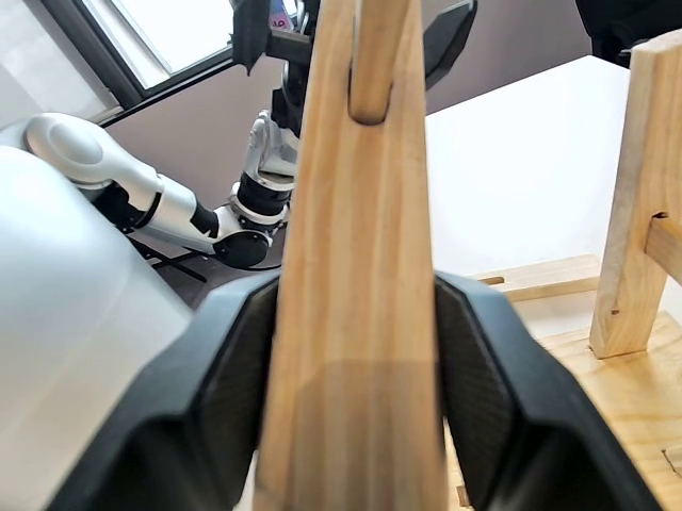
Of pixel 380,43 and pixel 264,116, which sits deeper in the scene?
pixel 264,116
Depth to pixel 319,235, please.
87 mm
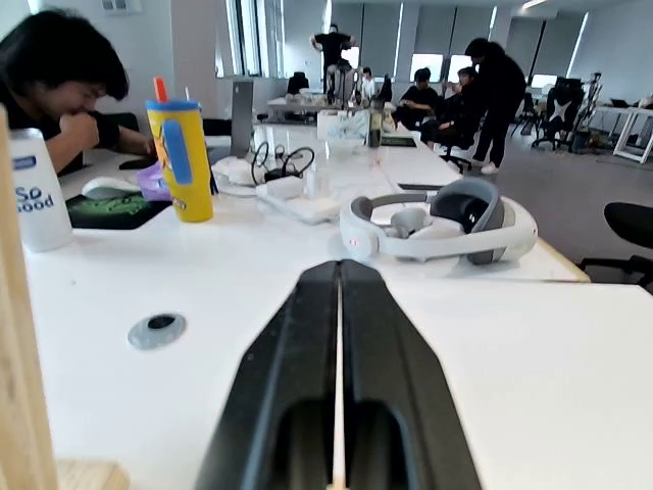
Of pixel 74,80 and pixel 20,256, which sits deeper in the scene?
pixel 74,80
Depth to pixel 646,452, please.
233 mm
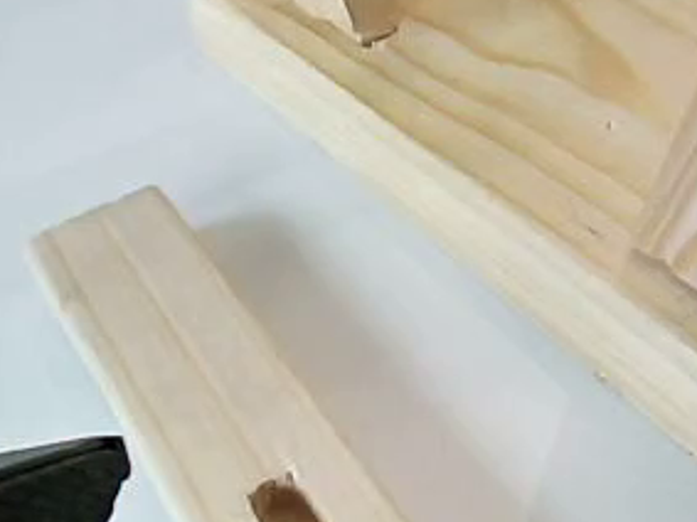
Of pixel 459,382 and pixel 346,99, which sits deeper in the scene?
pixel 346,99
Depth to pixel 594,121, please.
200 mm
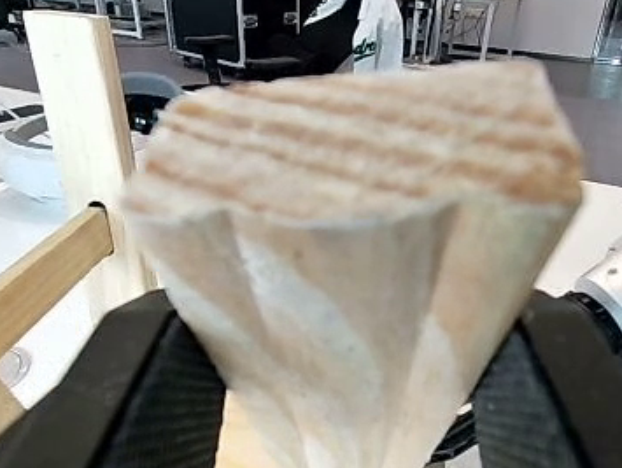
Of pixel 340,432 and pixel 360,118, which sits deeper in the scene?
pixel 340,432
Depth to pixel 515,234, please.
59 mm
